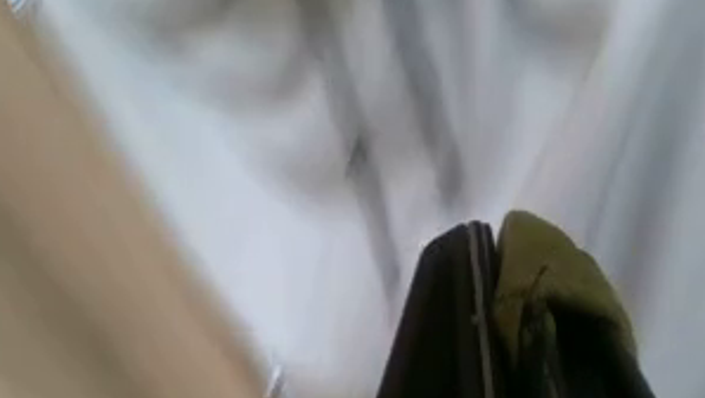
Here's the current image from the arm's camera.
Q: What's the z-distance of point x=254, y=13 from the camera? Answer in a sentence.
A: The depth is 444 millimetres.
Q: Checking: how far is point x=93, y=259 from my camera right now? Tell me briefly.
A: 785 millimetres or so.
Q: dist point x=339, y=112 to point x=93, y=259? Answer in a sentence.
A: The distance is about 431 millimetres.
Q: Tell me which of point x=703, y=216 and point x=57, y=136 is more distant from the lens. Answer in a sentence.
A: Point x=57, y=136 is deeper.
